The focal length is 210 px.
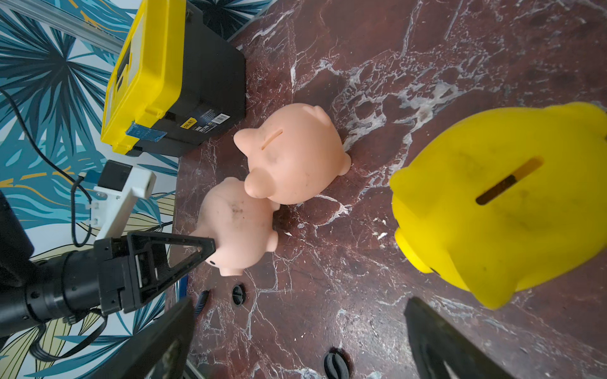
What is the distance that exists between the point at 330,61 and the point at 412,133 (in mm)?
160

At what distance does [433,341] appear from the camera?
0.076 m

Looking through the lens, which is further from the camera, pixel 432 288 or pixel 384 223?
pixel 384 223

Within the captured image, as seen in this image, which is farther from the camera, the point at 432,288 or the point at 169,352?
the point at 432,288

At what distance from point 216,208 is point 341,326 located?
0.676 ft

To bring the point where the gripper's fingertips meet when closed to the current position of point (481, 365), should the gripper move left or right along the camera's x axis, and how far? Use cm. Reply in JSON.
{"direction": "right", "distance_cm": 5.1}

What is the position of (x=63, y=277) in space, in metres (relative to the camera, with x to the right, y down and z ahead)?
(-0.226, 0.082, 0.205)

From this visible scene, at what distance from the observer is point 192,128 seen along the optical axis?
45.6cm

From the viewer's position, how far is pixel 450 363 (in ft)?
0.226

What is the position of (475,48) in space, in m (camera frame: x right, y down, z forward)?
(0.168, -0.122, 0.201)

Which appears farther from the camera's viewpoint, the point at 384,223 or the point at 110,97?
the point at 110,97

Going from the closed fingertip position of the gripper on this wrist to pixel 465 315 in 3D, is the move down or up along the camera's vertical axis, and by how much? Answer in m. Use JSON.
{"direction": "down", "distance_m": 0.055}

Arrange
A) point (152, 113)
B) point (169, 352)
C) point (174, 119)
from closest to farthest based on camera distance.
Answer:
point (169, 352), point (152, 113), point (174, 119)

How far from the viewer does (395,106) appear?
0.244 meters

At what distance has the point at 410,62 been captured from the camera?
23.8 centimetres

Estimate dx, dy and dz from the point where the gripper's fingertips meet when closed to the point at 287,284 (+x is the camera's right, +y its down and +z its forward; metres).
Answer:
(-0.017, 0.088, 0.227)

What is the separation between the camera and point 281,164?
22.0 centimetres

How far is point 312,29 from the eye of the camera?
0.341m

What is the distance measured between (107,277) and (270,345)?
24.3cm

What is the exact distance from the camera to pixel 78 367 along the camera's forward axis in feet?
1.748

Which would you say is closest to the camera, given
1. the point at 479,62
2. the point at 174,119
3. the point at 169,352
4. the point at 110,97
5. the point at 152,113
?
the point at 169,352

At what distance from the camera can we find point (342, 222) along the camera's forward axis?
27.4 cm

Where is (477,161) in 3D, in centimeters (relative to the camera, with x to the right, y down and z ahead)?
(9.8, -1.3, 11.6)

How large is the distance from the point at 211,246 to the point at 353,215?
17.2cm

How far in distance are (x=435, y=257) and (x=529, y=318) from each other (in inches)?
4.31

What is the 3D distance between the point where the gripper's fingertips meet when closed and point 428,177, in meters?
0.101

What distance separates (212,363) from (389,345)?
0.382m
